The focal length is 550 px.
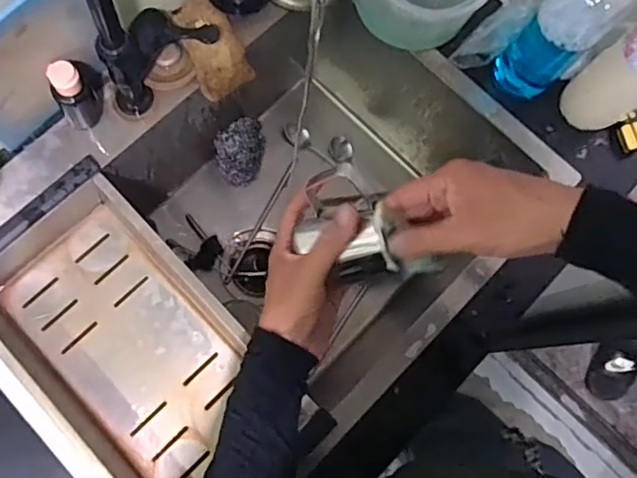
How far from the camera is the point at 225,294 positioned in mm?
778

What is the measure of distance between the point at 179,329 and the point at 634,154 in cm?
55.0

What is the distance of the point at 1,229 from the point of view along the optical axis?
54.8cm

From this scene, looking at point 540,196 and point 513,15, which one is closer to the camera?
point 540,196

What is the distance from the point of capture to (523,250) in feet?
1.302

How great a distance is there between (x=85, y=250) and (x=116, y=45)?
24.3 cm

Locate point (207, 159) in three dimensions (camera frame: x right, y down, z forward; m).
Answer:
(-0.164, -0.117, 0.795)

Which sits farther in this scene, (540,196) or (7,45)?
(7,45)

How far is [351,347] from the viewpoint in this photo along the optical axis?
28.99 inches

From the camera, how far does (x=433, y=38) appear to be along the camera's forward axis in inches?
25.41

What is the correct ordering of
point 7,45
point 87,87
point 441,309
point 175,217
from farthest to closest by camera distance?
point 175,217 → point 441,309 → point 87,87 → point 7,45

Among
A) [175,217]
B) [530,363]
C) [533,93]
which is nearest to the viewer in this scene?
[533,93]

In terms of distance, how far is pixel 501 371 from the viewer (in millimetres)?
1548

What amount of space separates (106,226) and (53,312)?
11.3 cm

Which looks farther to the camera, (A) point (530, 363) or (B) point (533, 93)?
(A) point (530, 363)

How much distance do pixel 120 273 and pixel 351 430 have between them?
0.301 m

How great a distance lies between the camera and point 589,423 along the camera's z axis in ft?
5.252

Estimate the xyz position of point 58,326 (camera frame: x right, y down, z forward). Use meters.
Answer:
(-0.288, 0.097, 0.587)

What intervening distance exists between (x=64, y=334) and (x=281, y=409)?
0.292m

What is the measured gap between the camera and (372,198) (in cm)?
44.6

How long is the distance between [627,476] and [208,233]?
54.45 inches

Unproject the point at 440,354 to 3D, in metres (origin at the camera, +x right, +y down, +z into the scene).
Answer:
(0.132, 0.129, 0.639)

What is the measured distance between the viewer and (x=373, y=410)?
0.586 meters
